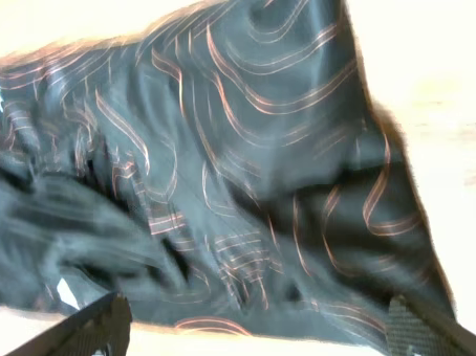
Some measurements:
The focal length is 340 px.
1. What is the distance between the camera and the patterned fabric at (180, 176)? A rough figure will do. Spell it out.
two hundred thirty-five millimetres
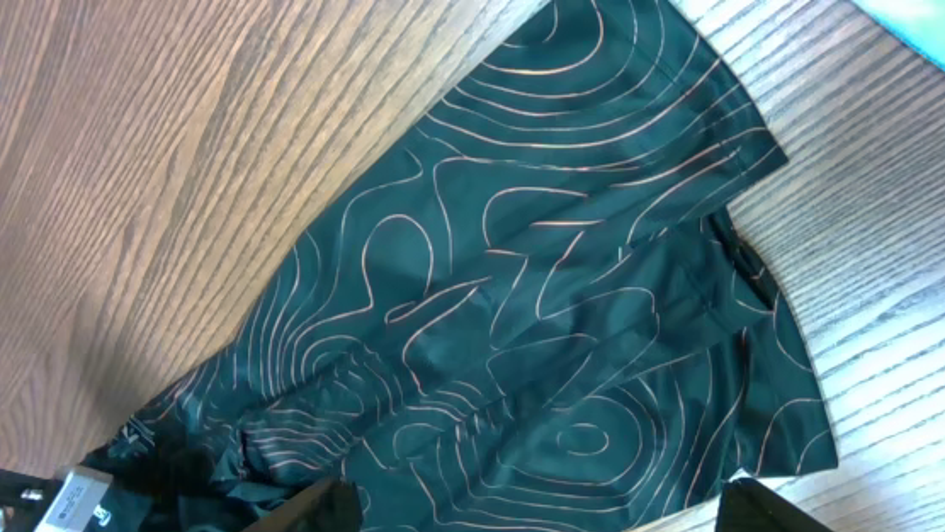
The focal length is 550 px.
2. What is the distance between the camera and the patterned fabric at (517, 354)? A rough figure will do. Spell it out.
two hundred ninety-one millimetres
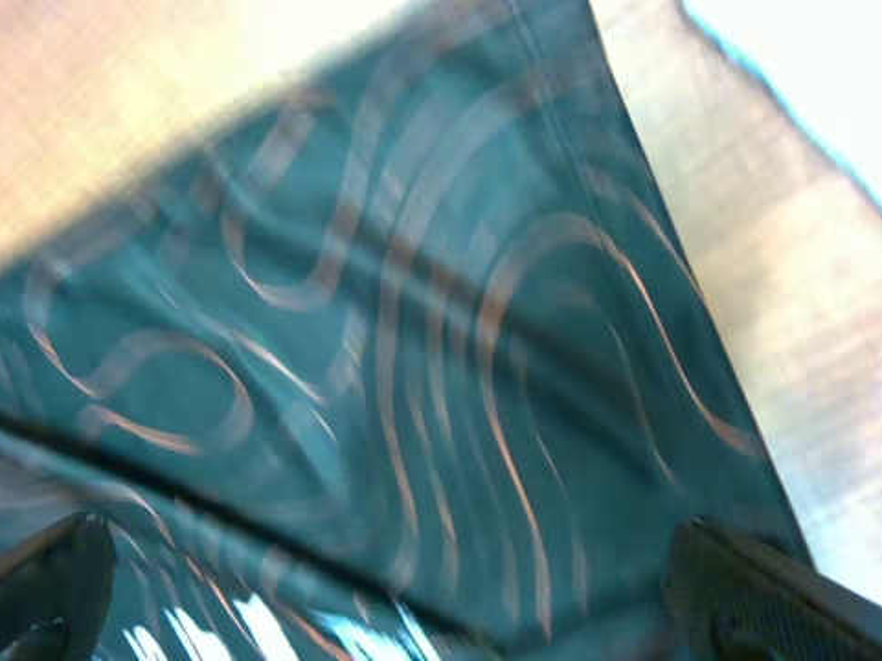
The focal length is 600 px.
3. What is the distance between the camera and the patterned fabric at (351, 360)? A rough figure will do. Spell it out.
two hundred one millimetres
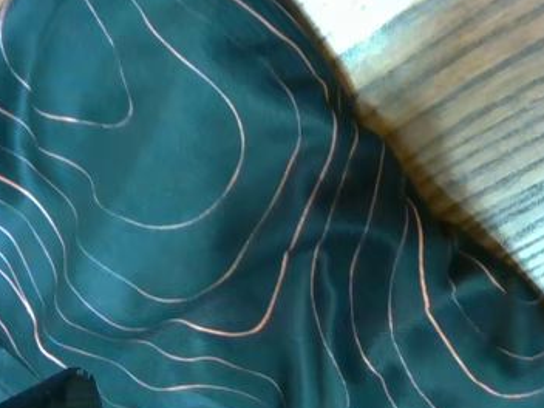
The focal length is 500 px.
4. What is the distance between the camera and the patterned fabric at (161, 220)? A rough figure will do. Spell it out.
one hundred sixty millimetres
